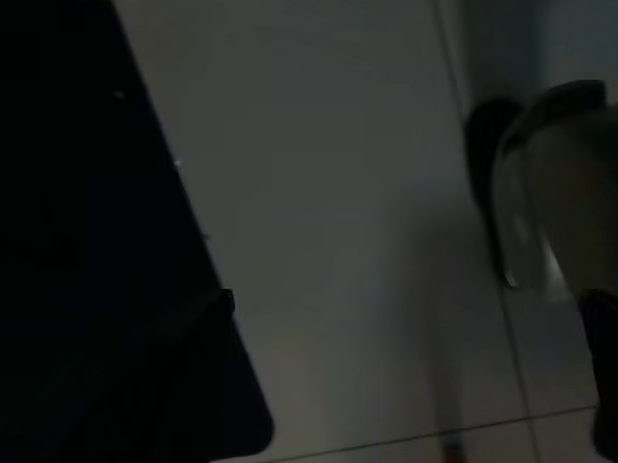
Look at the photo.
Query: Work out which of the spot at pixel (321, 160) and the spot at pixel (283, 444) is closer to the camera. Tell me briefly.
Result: Looks like the spot at pixel (321, 160).
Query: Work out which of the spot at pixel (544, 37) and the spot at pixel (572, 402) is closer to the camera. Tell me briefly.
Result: Looks like the spot at pixel (544, 37).
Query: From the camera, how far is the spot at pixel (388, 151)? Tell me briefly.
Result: Around 0.593 meters.
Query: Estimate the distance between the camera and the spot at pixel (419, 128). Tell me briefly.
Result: It's roughly 0.580 meters from the lens.
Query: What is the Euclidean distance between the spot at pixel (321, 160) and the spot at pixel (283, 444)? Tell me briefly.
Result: approx 0.367 meters
